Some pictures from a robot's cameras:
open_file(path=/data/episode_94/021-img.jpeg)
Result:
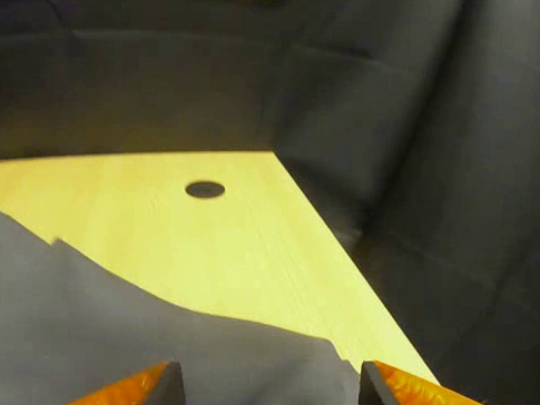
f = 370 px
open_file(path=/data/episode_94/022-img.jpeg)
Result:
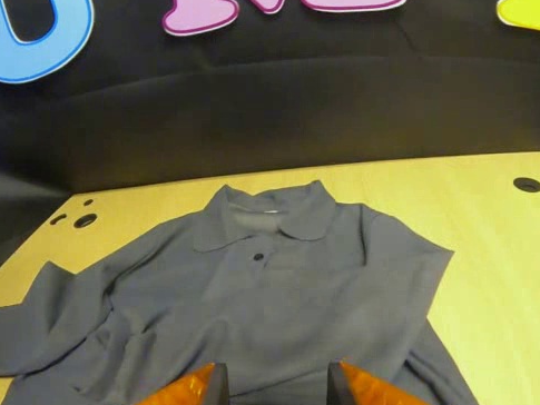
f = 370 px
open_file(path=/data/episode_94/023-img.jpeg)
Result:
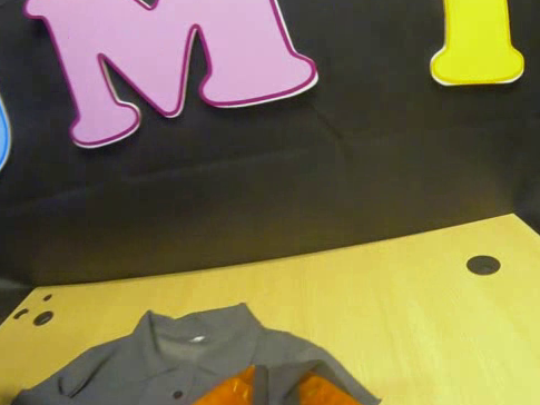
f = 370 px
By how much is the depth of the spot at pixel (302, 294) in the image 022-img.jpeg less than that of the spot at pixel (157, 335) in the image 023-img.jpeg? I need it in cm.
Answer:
11.2
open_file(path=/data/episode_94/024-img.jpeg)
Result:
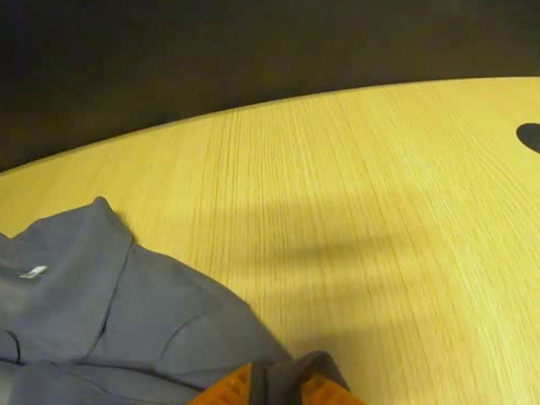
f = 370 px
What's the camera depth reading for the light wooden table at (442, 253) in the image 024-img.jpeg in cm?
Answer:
18.7
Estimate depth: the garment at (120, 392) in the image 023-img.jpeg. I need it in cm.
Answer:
39.2
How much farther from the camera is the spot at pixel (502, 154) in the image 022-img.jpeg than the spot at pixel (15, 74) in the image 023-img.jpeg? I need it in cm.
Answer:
20.8
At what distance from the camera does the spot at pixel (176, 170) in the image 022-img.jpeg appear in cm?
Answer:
69.9
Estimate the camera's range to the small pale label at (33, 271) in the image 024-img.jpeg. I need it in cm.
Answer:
23.6
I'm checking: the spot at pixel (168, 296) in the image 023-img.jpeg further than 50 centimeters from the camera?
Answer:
Yes
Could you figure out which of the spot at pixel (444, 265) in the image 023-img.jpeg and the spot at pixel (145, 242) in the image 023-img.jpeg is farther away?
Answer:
spot at pixel (145, 242) in the image 023-img.jpeg
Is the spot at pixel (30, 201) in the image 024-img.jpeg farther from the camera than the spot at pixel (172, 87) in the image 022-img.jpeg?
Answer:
No
